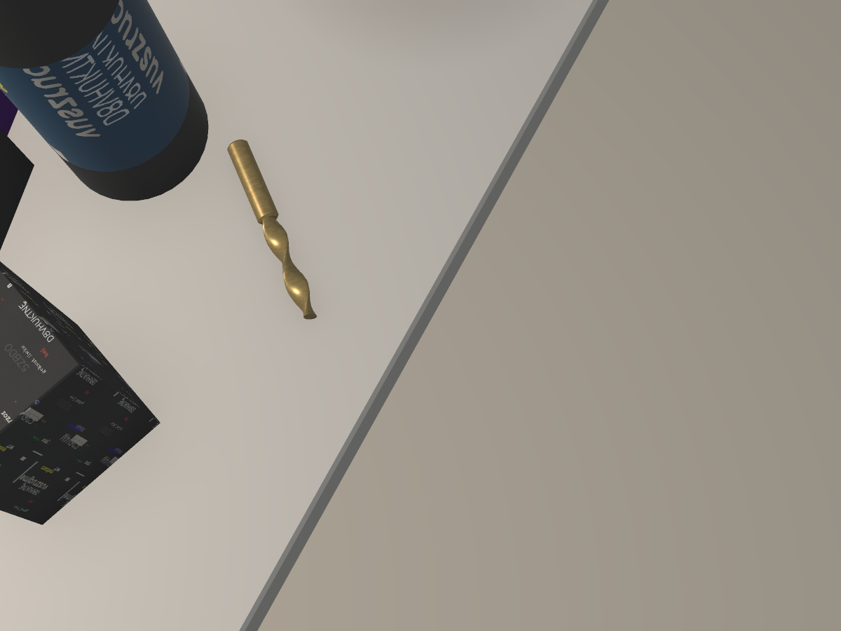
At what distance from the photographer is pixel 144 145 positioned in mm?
628

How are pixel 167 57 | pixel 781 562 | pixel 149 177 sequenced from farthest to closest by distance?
pixel 781 562 > pixel 149 177 > pixel 167 57

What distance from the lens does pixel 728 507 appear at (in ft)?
4.17

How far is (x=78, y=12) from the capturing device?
518 millimetres

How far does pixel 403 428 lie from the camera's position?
4.319 ft

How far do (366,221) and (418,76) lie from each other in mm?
83

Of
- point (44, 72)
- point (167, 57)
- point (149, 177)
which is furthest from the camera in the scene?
point (149, 177)

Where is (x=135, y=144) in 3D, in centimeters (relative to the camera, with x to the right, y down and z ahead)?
(-13.3, -8.0, 62.3)

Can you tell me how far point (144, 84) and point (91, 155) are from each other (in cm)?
5.3

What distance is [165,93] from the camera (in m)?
0.61

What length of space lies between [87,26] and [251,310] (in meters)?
0.18

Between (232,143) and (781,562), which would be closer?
(232,143)

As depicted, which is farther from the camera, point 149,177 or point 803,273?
point 803,273

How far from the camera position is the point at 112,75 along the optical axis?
56.6cm

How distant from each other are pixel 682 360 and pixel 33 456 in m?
0.86

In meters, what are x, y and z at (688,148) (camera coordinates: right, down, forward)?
(0.277, -0.172, 1.373)

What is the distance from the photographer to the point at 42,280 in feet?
2.21

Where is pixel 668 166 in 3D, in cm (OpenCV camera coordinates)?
(25.6, -15.3, 137.0)

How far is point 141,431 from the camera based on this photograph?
63.6 centimetres

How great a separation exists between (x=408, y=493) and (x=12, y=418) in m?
0.80

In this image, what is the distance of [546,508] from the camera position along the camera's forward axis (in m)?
1.28
